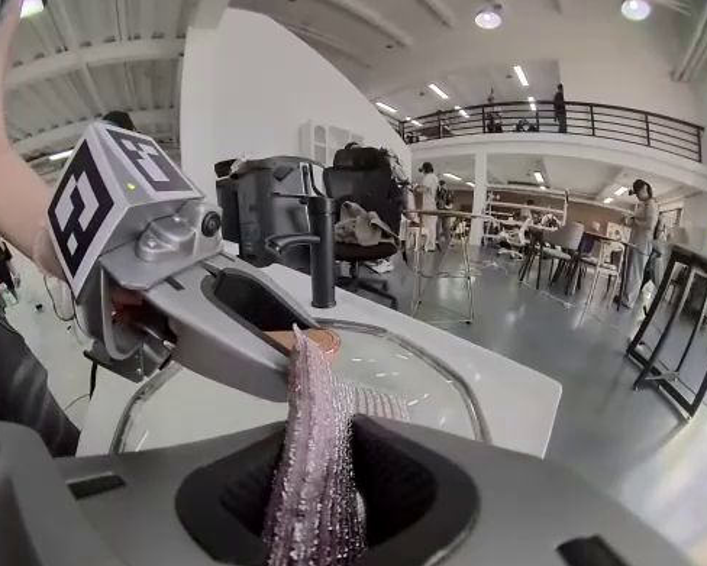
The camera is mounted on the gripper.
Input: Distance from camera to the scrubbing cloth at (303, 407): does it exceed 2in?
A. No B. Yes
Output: B
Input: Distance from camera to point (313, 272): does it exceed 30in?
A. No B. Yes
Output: A
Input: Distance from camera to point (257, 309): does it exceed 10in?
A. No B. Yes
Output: A
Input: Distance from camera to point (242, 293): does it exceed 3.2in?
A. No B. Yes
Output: B
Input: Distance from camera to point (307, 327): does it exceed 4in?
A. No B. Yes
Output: B
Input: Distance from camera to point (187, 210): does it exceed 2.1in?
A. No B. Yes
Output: B
